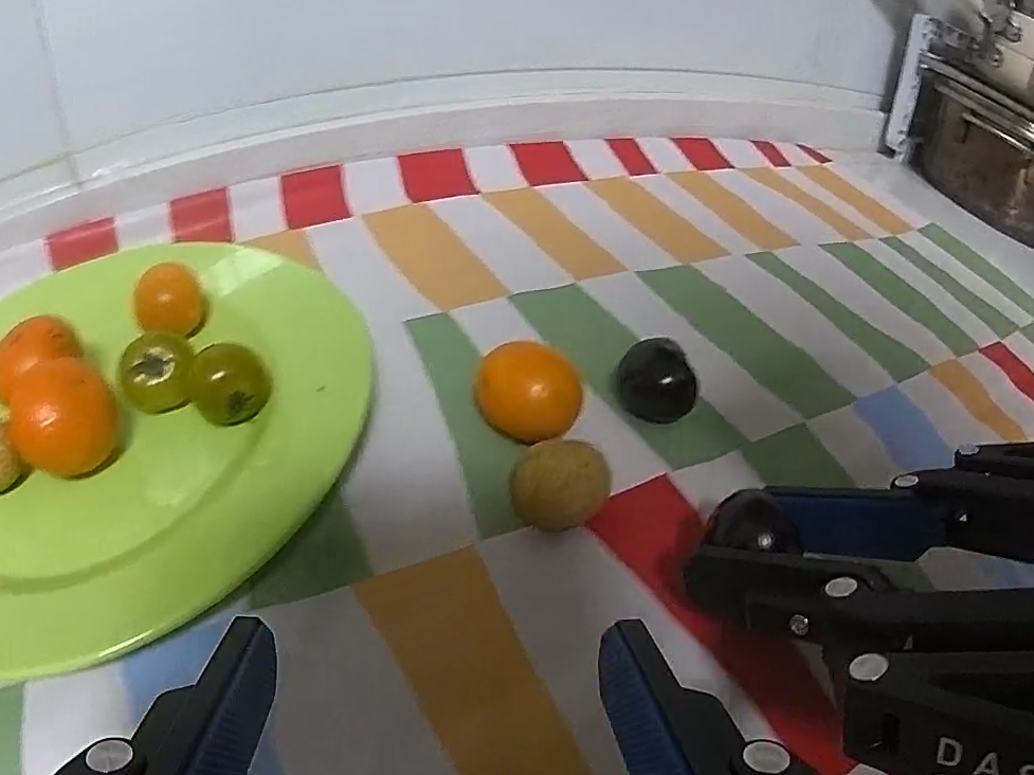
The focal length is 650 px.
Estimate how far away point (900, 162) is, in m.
0.489
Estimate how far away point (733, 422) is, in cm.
22.0
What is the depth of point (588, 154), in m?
0.384
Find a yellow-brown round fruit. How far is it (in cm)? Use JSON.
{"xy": [559, 484], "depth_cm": 17.7}
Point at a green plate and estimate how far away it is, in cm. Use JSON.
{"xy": [53, 575], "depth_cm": 17.1}
